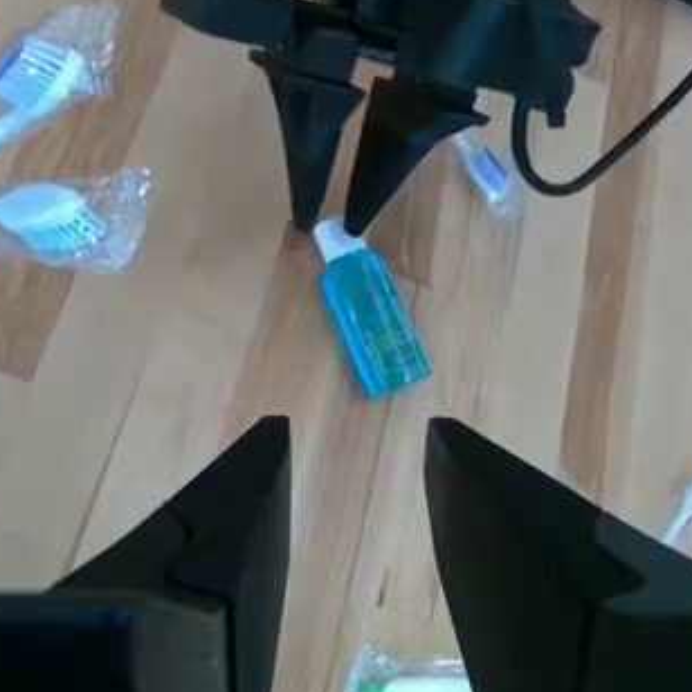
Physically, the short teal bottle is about nine centimetres in length.
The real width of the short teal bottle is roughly four centimetres.
